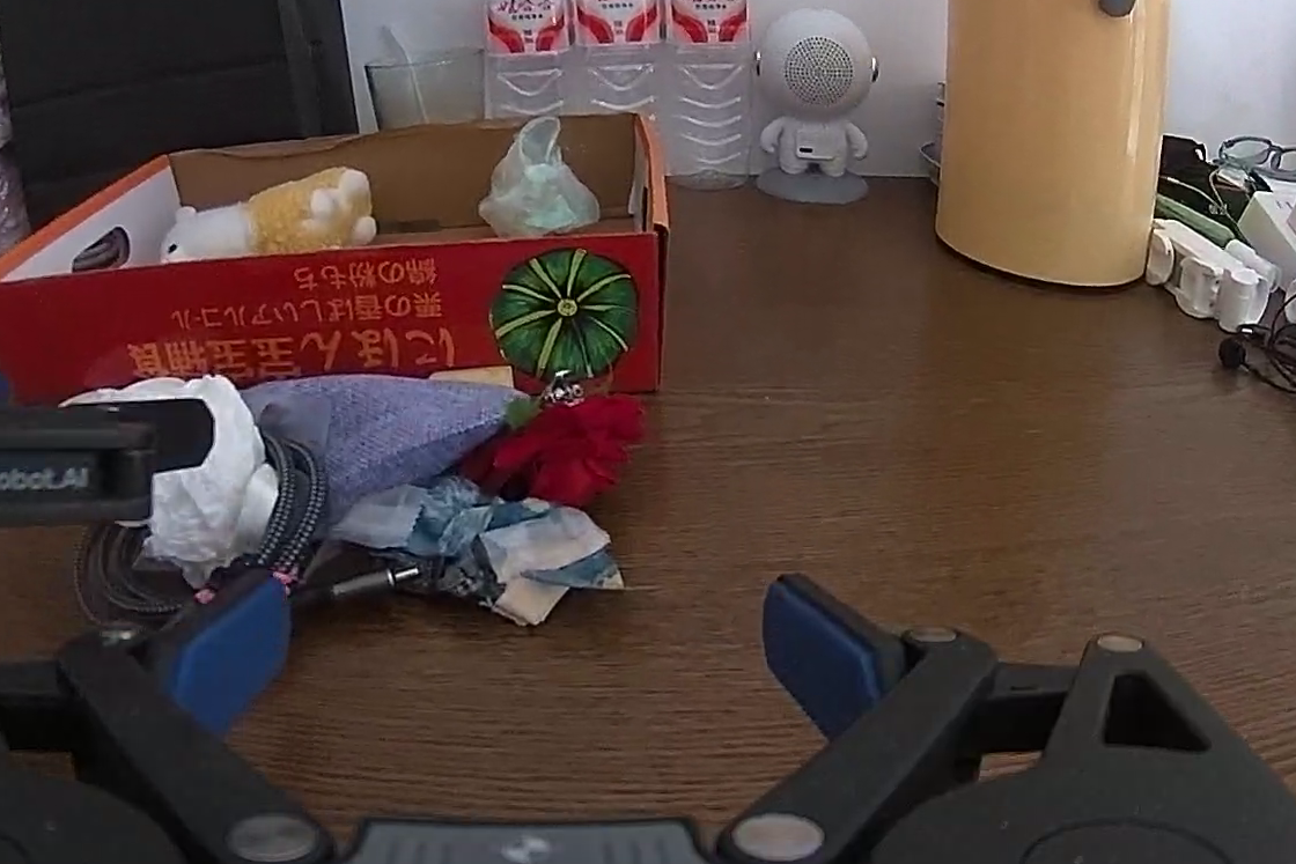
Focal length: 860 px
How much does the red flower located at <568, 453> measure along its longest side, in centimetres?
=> Best guess, 5.1 centimetres.
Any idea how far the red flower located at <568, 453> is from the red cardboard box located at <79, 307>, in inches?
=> I get 9.3 inches.
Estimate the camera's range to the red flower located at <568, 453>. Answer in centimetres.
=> The depth is 25.9 centimetres.
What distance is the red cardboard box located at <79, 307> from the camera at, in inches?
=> Close to 13.7 inches.
